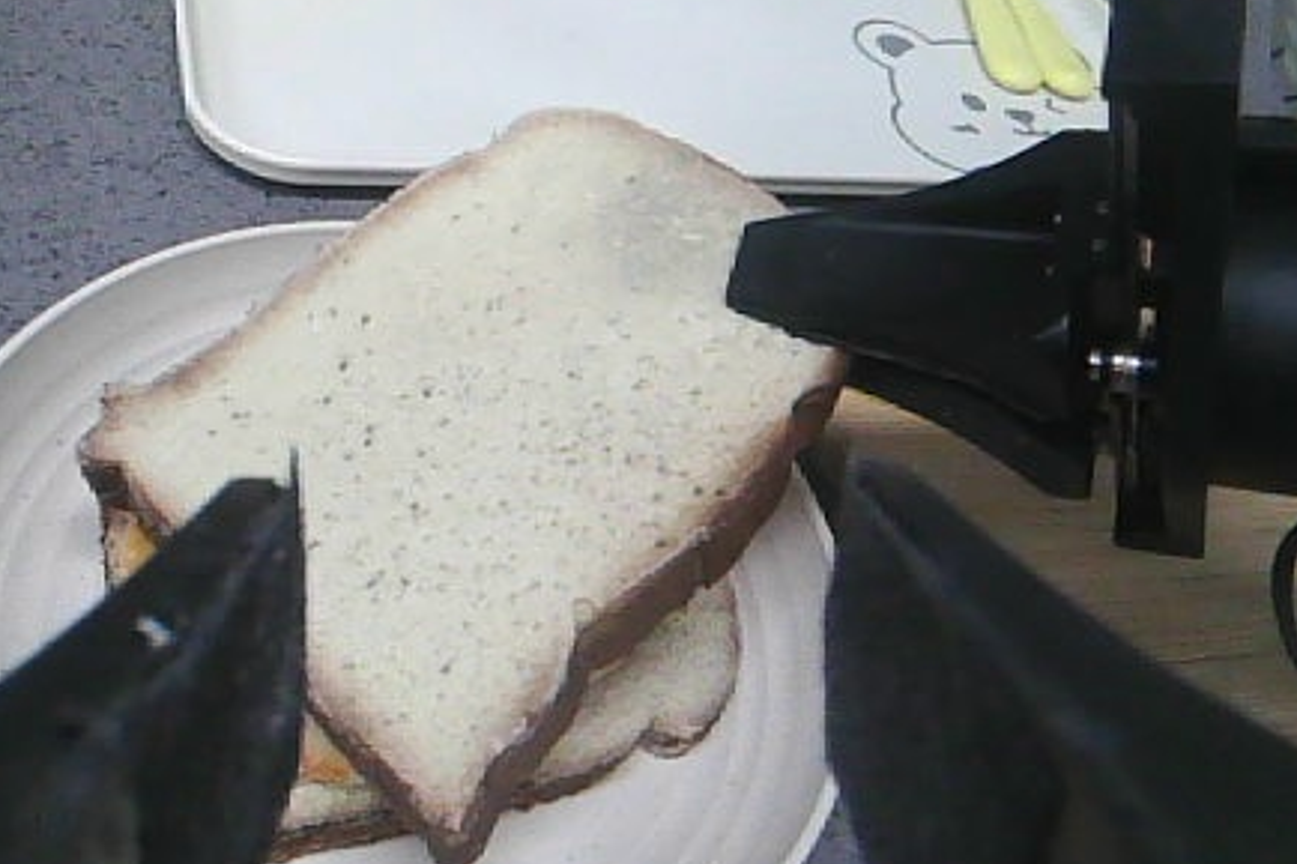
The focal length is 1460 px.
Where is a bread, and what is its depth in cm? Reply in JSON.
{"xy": [521, 399], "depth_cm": 28.4}
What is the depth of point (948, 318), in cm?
26.7
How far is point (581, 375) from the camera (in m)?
0.287
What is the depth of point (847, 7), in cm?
57.2
